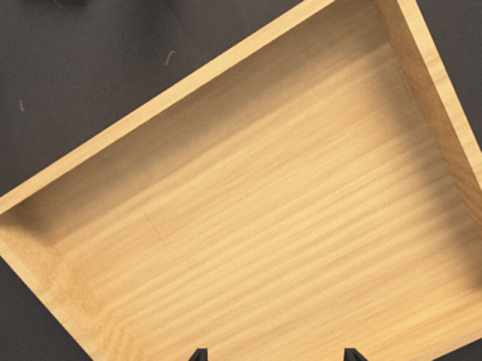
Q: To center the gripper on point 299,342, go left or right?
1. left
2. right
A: 2
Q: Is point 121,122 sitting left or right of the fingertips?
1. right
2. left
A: 2
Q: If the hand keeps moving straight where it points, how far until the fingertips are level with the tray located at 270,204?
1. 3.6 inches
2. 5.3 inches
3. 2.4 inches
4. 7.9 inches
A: 1
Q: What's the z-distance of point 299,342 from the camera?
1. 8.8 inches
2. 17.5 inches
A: 1
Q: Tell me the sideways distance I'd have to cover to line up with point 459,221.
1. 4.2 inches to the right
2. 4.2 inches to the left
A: 1
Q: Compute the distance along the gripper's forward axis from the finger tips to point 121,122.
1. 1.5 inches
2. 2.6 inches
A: 2
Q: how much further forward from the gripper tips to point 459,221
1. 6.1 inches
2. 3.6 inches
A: 2
